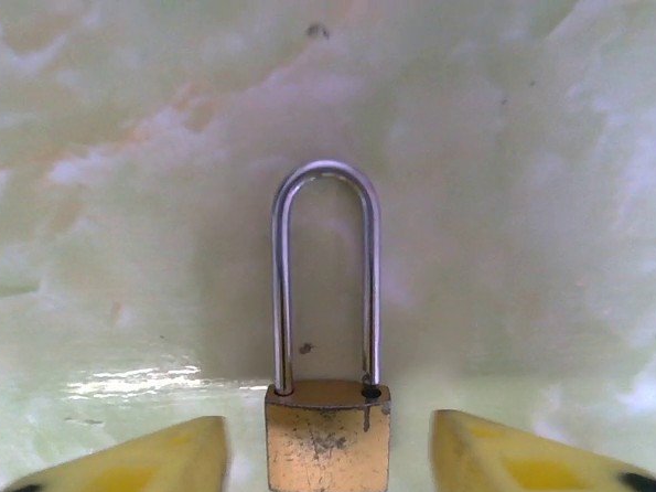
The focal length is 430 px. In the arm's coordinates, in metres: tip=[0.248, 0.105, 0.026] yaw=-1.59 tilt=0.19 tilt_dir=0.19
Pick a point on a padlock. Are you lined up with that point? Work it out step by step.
Padlock: at (326, 427)
Spot straight below the gripper: (330, 422)
Error right in the picture: about -0.001 m
Error up in the picture: about -0.002 m
Picture right, in the arm's axes = (cos(yaw), sin(yaw)) = (cos(-1.59), sin(-1.59)) = (-0.019, -1.000)
Picture up, in the arm's axes = (-sin(yaw), cos(yaw)) = (1.000, -0.019)
Move = error right * picture right + error up * picture up = -0.001 * (-0.019, -1.000) + (-0.002) * (1.000, -0.019) = (-0.002, 0.001) m
New position = tip + move = (0.248, 0.105) + (-0.002, 0.001) = (0.246, 0.106) m
Distance to move = sqrt((-0.002)^2 + 0.001^2) = 0.002 m
Lined up (within 0.02 m)? 0.002 < 0.02, so yes
